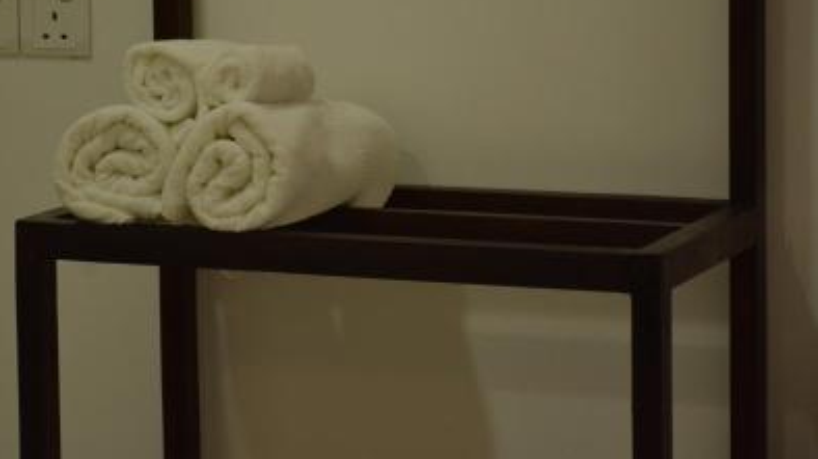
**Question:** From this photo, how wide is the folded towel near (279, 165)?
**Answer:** 0.12m

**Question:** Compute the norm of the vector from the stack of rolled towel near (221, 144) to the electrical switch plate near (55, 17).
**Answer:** 0.52m

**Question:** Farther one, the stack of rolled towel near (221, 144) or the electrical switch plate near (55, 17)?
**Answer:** the electrical switch plate

